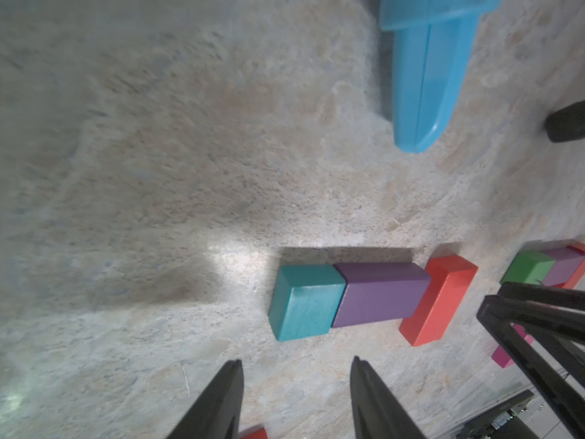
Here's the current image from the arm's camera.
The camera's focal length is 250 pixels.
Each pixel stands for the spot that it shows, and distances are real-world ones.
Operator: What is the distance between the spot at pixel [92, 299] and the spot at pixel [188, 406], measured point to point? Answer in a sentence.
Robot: Measured point to point, the spot at pixel [92, 299] and the spot at pixel [188, 406] are 7.9 cm apart.
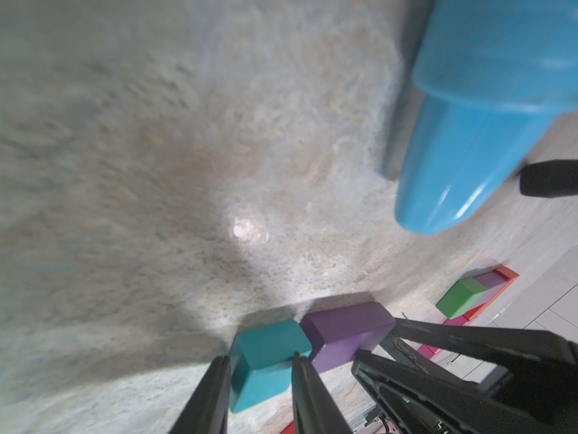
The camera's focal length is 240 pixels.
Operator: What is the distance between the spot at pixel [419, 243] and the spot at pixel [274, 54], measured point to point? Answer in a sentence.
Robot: Measured point to point, the spot at pixel [419, 243] and the spot at pixel [274, 54] are 11.9 cm apart.
